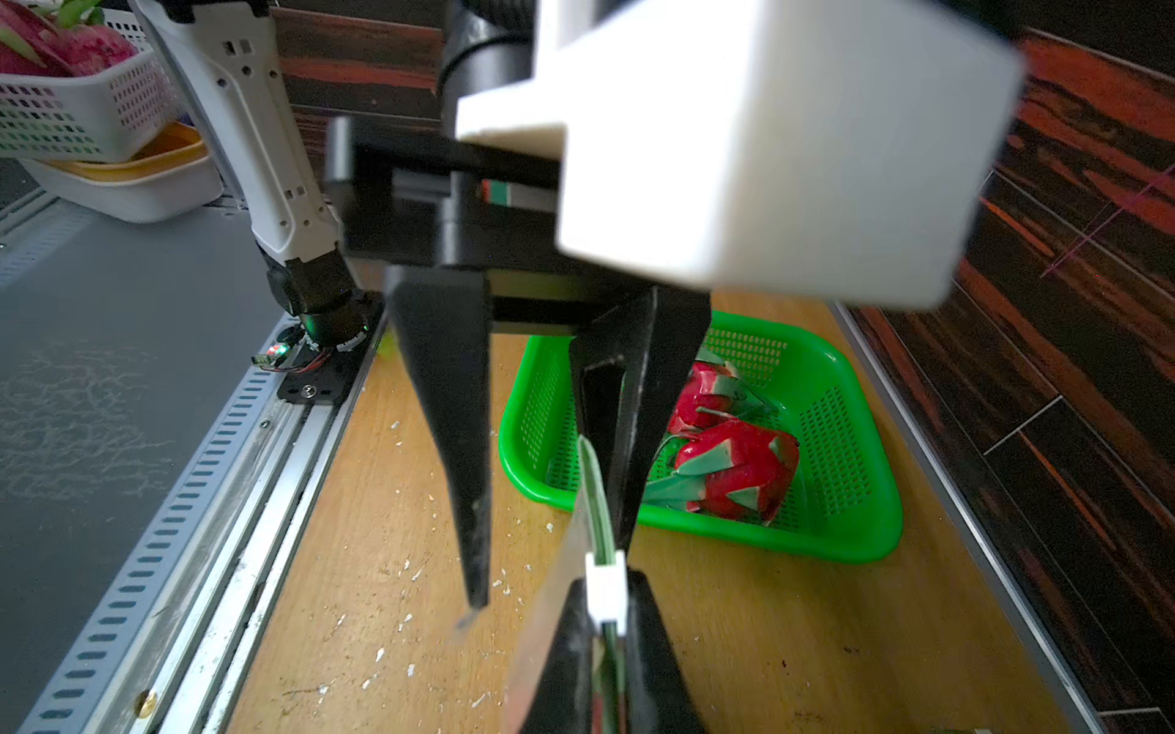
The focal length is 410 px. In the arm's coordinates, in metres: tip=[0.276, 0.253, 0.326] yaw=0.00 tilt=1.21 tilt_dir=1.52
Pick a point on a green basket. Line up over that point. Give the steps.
Green basket: at (838, 521)
Going straight down, the gripper lands at: (597, 598)
Gap right in the image: about 0.283 m
Gap up in the image: about 0.147 m
Image right, in the arm's axes = (cos(yaw), sin(yaw)) = (cos(0.00), sin(0.00)) = (1.000, 0.000)
Image up, in the arm's axes = (-sin(yaw), cos(yaw)) = (0.000, 1.000)
Move = gap right * image right + gap up * image up = 0.283 * (1.000, 0.000) + 0.147 * (0.000, 1.000) = (0.283, 0.147) m
Goal = tip + move = (0.276, 0.253) + (0.283, 0.147) = (0.559, 0.400) m
Distance to move = sqrt(0.283^2 + 0.147^2) = 0.319 m
Lined up before moving (within 0.02 m)? 0.319 >= 0.02, so no
